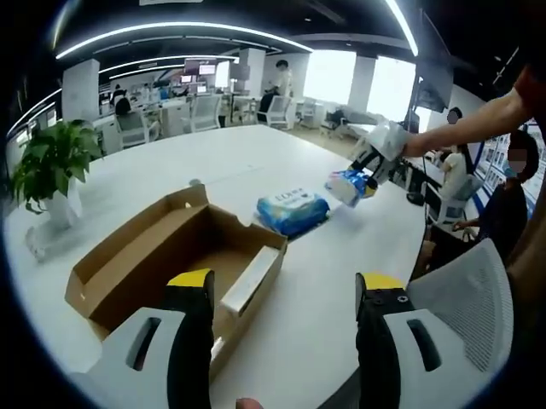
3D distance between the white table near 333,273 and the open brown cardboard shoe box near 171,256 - 28.7 centimetres
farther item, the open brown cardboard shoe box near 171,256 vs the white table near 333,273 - the white table
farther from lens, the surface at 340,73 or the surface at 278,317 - the surface at 340,73
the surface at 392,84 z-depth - 348.9 centimetres
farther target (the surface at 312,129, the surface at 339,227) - the surface at 312,129
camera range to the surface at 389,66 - 329.2 centimetres
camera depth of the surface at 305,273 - 30.8 centimetres
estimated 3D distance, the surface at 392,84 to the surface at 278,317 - 548.7 centimetres
